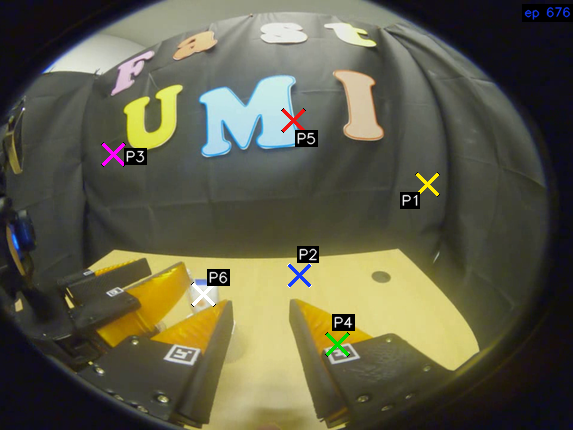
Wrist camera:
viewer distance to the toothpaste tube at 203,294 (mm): 221
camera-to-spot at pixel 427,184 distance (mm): 542
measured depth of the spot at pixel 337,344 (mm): 76
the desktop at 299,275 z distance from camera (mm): 487
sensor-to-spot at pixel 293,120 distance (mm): 524
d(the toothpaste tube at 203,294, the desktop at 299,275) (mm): 308
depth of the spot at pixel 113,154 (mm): 571
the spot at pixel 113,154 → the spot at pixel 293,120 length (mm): 817
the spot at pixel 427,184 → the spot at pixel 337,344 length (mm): 695
